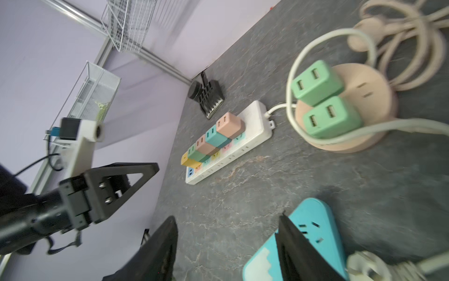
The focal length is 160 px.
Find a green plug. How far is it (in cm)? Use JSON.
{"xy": [332, 118], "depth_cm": 15.2}
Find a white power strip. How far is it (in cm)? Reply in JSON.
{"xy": [259, 126], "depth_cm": 28.7}
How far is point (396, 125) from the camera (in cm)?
14.5
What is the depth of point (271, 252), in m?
0.192
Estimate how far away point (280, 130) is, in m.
0.287
